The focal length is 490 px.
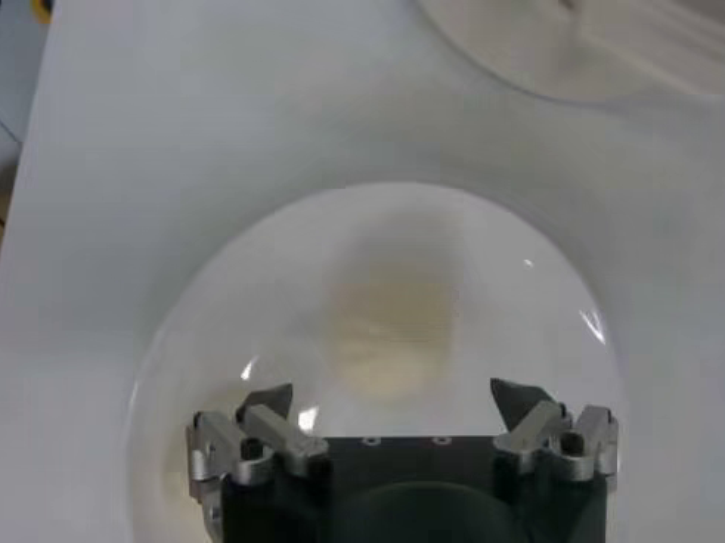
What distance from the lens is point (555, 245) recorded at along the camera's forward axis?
1.122 feet

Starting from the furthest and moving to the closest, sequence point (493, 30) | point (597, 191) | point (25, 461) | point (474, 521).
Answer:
point (597, 191), point (493, 30), point (25, 461), point (474, 521)

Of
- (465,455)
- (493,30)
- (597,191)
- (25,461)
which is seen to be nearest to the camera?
(465,455)

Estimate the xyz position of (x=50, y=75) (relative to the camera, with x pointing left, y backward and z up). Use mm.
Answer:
(169, -267, 106)

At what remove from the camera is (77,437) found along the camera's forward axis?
27.1 cm

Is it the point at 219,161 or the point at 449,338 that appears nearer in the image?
the point at 219,161

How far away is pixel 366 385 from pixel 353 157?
5.67 inches

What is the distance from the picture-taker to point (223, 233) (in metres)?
0.29

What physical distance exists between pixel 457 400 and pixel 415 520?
0.20 metres

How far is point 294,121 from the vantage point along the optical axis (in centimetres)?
29.8

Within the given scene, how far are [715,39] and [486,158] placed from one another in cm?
14.4

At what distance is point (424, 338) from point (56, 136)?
9.53 inches

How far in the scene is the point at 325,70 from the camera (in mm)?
302

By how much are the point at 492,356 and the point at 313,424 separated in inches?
4.95

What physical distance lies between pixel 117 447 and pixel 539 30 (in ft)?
1.23

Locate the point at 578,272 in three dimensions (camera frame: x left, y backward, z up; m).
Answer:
(-0.156, -0.347, -0.001)

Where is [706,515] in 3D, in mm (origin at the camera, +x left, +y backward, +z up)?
(-280, -381, -198)

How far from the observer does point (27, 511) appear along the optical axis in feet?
0.87

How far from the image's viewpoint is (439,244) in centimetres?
30.4

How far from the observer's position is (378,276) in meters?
0.30

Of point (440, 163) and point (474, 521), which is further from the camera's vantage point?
point (440, 163)

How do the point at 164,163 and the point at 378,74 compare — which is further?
the point at 378,74

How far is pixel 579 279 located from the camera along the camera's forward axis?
314 millimetres
